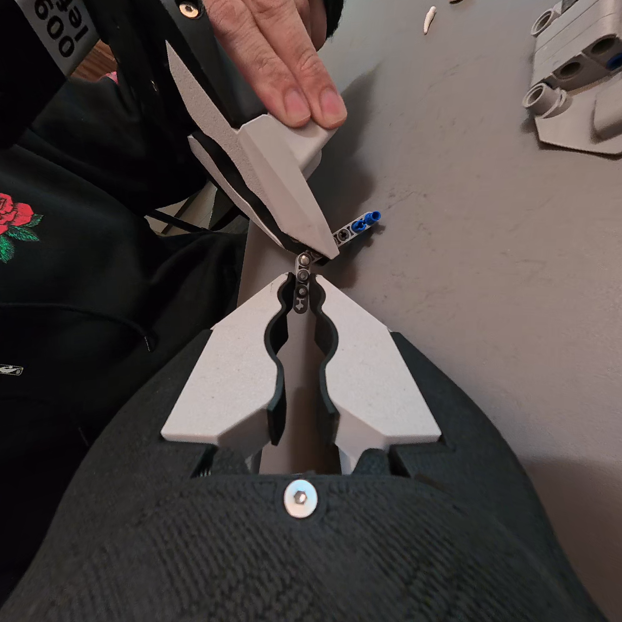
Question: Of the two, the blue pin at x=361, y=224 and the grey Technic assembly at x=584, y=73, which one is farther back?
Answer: blue pin

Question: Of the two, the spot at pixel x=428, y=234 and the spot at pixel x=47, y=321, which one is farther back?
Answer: spot at pixel x=47, y=321

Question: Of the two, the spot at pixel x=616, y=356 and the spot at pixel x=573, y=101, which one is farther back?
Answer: spot at pixel x=573, y=101

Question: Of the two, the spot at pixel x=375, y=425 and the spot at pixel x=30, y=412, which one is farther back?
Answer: spot at pixel x=30, y=412

